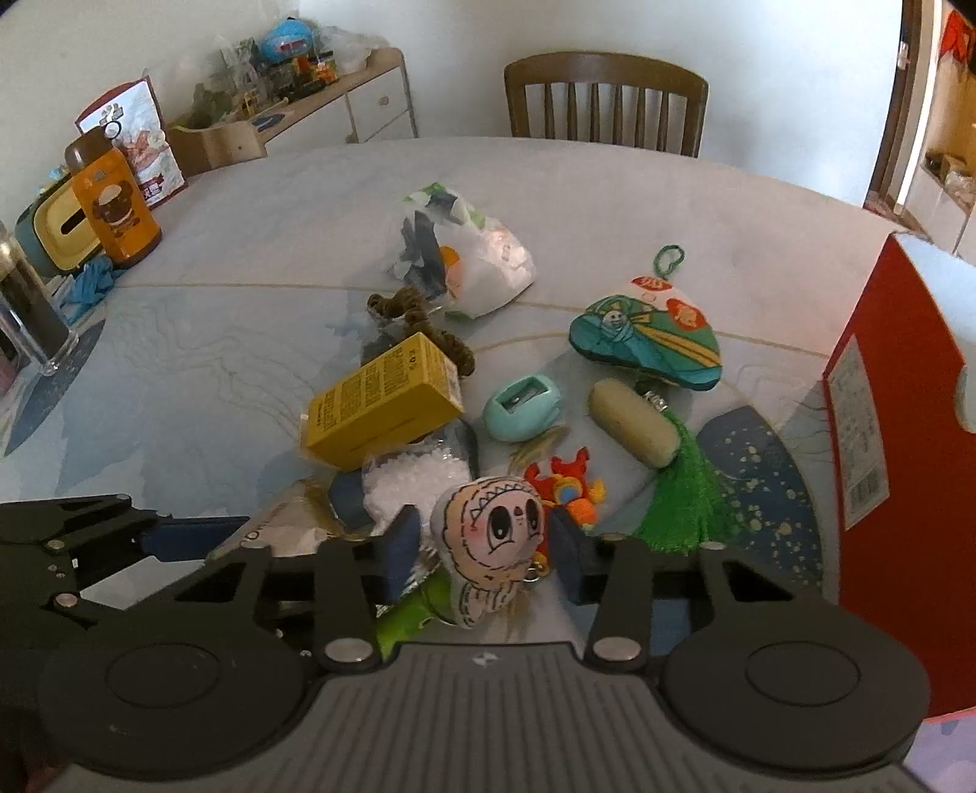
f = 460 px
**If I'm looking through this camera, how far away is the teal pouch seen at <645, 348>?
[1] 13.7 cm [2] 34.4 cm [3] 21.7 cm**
3

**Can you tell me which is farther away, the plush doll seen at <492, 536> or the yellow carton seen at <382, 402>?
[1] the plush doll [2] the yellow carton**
2

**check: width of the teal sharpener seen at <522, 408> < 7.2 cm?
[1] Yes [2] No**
1

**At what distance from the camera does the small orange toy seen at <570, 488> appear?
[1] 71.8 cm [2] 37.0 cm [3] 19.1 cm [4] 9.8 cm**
3

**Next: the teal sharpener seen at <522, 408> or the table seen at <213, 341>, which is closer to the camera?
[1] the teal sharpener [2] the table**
1

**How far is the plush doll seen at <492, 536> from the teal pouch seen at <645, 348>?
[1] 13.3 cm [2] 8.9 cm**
1

